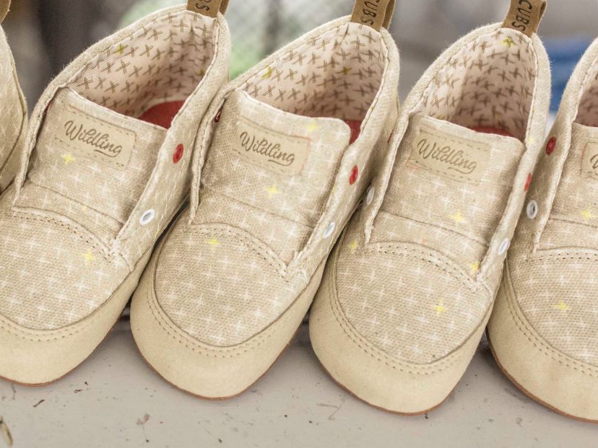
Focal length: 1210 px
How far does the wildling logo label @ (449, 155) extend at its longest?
0.026m
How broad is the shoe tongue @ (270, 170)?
0.043m
